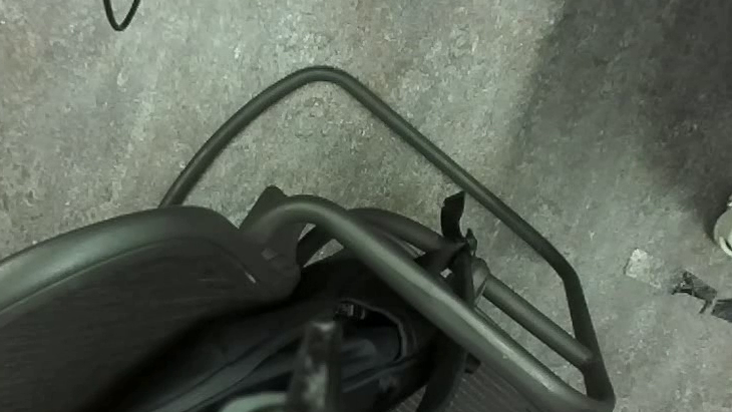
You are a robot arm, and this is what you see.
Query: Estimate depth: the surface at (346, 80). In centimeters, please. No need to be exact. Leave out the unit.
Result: 124
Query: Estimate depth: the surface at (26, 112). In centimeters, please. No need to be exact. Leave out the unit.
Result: 129
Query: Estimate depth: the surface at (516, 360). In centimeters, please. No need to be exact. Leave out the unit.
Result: 62
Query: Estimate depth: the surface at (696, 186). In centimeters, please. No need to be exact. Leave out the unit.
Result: 126
